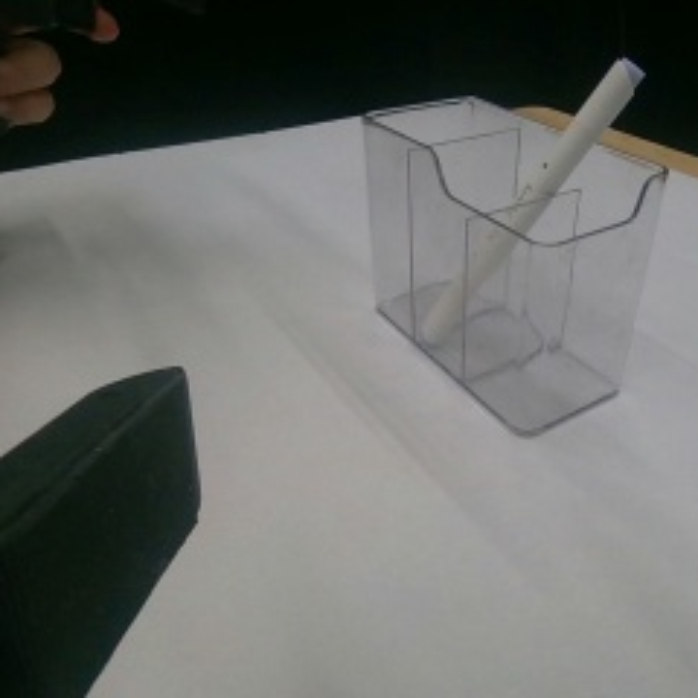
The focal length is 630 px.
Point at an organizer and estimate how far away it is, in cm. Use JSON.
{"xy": [533, 350], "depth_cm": 23.5}
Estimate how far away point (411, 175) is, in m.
0.260
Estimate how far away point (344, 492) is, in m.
0.235
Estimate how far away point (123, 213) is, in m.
0.445
